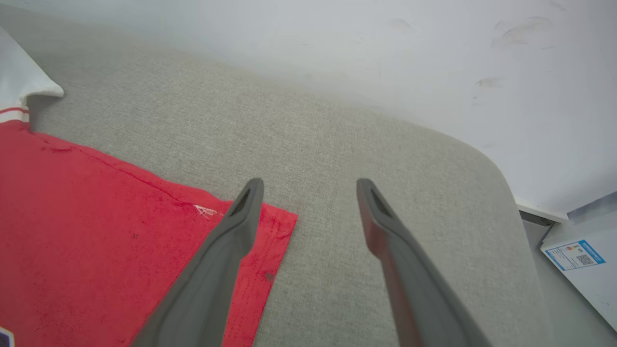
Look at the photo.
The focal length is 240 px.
What's the z-distance of the pale wall located at (385, 48) from the camera (centimetres)? -> 43.4
What's the z-distance of the spot at pixel (391, 134) from the camera (centimetres)? -> 32.8
What's the z-distance of the spot at pixel (58, 187) from the camera (centimetres)? -> 19.2
What's the z-distance of the spot at pixel (348, 84) from the camera (centimetres)? -> 50.6
What's the z-distance of the spot at pixel (313, 48) from the camera (centimetres)? -> 46.6
What's the z-distance of the spot at pixel (239, 156) from the camera (centimetres)? -> 24.7
